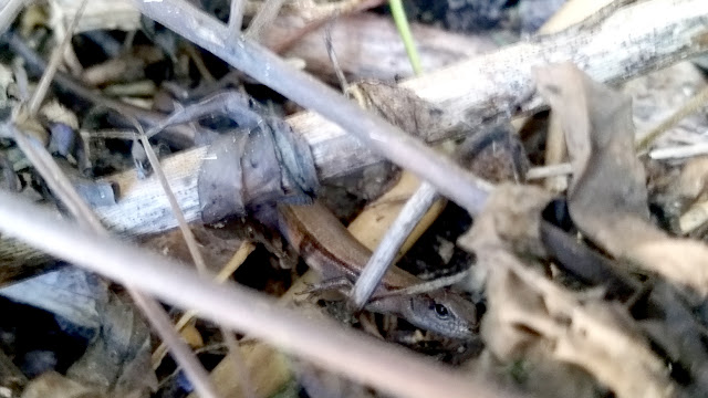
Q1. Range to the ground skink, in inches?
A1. ~9.2 inches.

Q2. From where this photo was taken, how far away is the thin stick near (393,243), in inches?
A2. ~8.7 inches.

